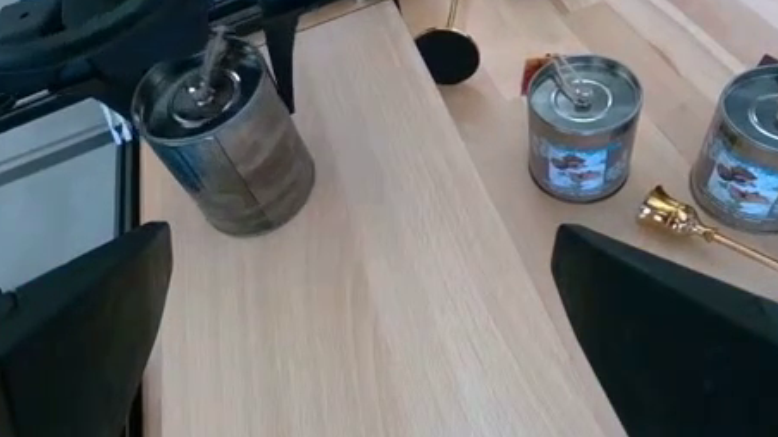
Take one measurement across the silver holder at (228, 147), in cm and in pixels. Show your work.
Actual span ≈ 7.0 cm
Edges: (168, 170), (287, 112)
Span in pixels = sqrt((287 - 168)^2 + (170 - 112)^2) = 132 px
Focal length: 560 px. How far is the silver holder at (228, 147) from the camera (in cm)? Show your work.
Distance from the camera = focal length * actual span / span in pixels = 560 * 7.0 / 132 = 29.7 cm
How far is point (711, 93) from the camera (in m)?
0.465
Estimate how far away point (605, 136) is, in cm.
38.1
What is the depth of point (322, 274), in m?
0.304
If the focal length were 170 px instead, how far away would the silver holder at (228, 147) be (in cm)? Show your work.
Distance from the camera = focal length * actual span / span in pixels = 170 * 7.0 / 132 = 9.0 cm
